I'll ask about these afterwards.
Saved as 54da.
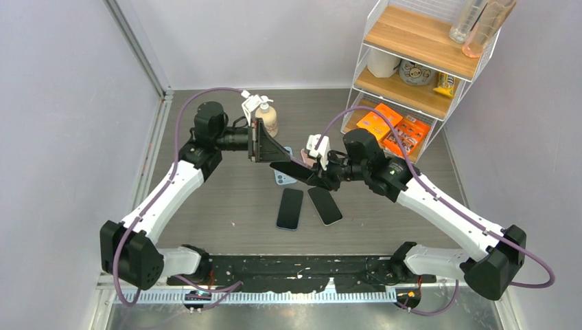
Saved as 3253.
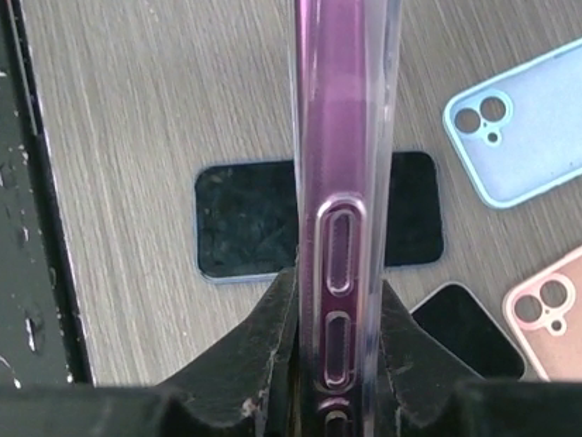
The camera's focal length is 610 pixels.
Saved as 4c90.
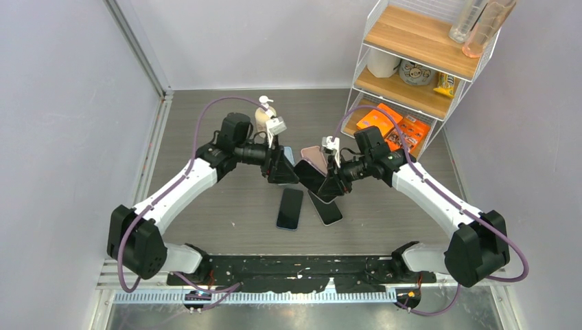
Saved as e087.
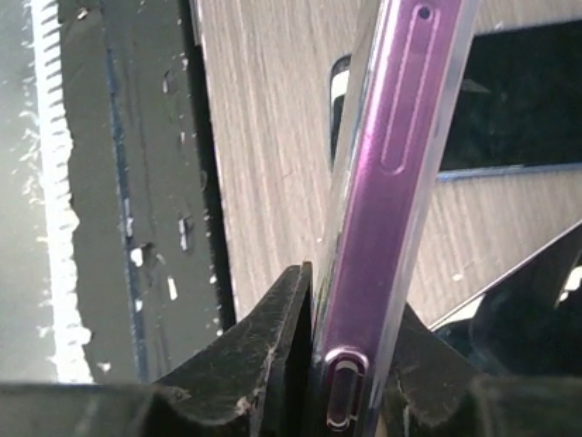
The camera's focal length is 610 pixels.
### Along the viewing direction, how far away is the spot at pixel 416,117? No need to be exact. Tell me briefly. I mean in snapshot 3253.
37 cm or so.

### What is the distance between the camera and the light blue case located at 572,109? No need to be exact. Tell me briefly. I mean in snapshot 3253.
Roughly 36 cm from the viewpoint.

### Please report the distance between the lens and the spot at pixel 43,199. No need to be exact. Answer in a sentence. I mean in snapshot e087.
I'd estimate 43 cm.

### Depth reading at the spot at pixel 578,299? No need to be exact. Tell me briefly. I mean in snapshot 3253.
Around 35 cm.

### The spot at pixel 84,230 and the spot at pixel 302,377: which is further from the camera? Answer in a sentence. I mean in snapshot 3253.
I'd go with the spot at pixel 84,230.

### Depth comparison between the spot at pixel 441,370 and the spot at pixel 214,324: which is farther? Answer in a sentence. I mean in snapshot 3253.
The spot at pixel 214,324 is deeper.

